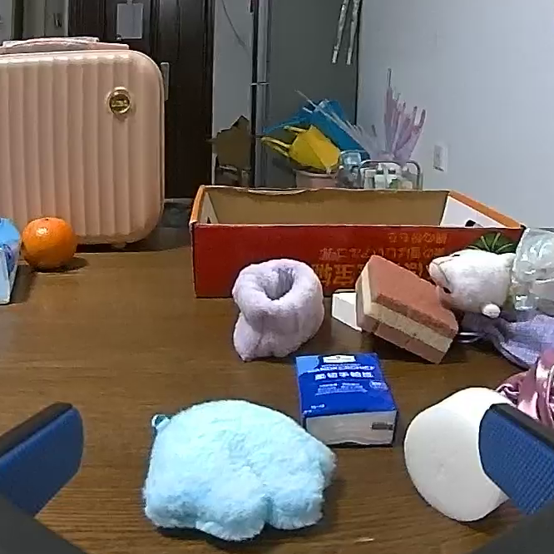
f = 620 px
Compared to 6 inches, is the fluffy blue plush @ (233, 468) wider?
No
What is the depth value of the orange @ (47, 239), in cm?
About 63.6 centimetres
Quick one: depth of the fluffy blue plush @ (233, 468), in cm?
About 26.7 centimetres
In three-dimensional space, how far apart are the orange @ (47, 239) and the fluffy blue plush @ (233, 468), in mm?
About 450 millimetres
